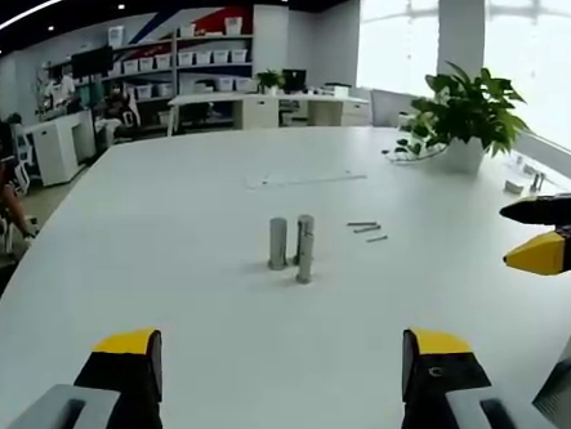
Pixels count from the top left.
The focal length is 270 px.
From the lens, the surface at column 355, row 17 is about 150.6 inches away.
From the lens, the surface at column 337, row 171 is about 26.5 inches away.
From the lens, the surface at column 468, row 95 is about 26.5 inches away.
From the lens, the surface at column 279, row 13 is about 183.2 inches away.
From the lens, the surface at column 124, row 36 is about 149.4 inches away.
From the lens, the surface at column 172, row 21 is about 161.1 inches away.
